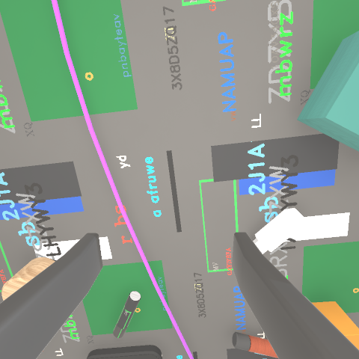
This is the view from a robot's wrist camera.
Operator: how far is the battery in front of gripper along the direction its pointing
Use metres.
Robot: 0.036 metres.
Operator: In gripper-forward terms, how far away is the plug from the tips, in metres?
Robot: 0.039 metres.
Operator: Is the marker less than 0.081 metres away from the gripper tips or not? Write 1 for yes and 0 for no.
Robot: 0
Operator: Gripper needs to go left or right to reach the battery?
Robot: Left.
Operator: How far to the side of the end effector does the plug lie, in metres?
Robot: Right: 0.083 metres.
